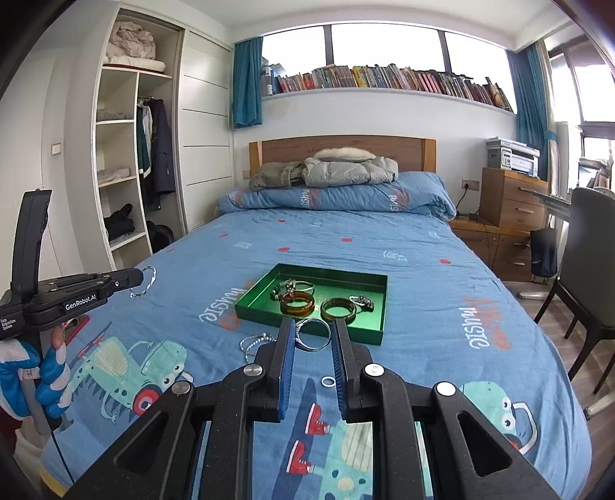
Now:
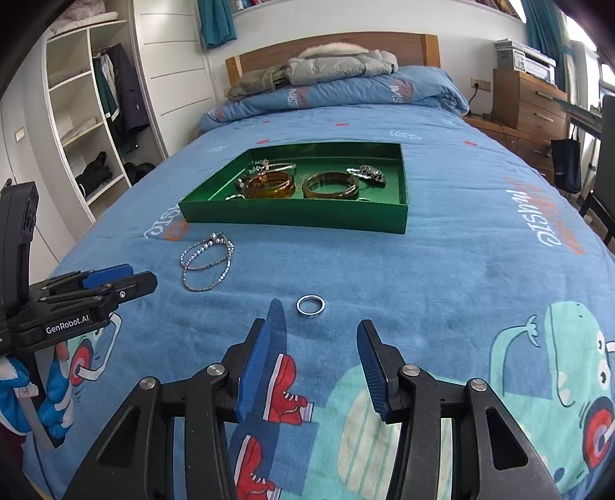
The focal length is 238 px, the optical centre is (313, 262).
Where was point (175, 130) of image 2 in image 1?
[196, 202]
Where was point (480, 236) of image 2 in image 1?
[427, 346]
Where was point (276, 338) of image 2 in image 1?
[310, 396]
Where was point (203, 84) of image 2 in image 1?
[225, 161]
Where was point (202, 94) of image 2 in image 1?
[223, 171]
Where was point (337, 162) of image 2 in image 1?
[342, 286]
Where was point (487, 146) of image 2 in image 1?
[459, 262]
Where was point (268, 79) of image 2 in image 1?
[286, 175]
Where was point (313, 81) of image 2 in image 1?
[324, 185]
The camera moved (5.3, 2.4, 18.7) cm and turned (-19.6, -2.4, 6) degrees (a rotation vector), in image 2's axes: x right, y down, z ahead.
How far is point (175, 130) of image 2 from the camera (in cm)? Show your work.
In image 1: (196, 202)
Lens distortion: too large to triangulate
Depth by eye ≈ 126.5 cm
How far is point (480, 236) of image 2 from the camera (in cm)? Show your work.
In image 1: (427, 346)
Lens distortion: too large to triangulate
Depth by eye ≈ 21.0 cm
